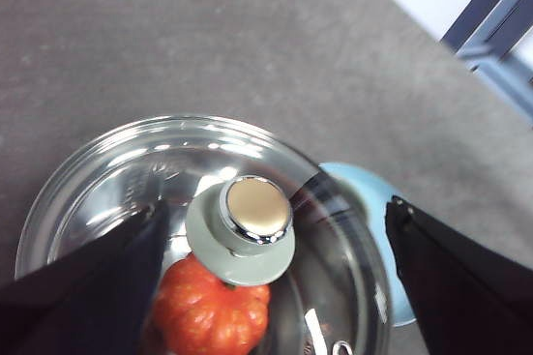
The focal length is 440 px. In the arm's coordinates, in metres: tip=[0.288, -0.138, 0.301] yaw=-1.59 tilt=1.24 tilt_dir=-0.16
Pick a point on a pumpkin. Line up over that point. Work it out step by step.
Pumpkin: at (211, 314)
Spot straight below the gripper: below the image
Error right in the image ≈ 0.020 m
Error up in the image ≈ 0.049 m
Image right, in the arm's axes = (cos(yaw), sin(yaw)) = (cos(-1.59), sin(-1.59)) = (-0.019, -1.000)
Image up, in the arm's axes = (-sin(yaw), cos(yaw)) = (1.000, -0.019)
Move = error right × image right + error up × image up = 0.020 × (-0.019, -1.000) + 0.049 × (1.000, -0.019) = (0.049, -0.021) m
Goal = tip + move = (0.288, -0.138) + (0.049, -0.021) = (0.337, -0.159) m
Distance to move = √(0.049² + (-0.021)²) = 0.053 m
Already lined up (within 0.02 m)? 0.053 ≥ 0.02, so no
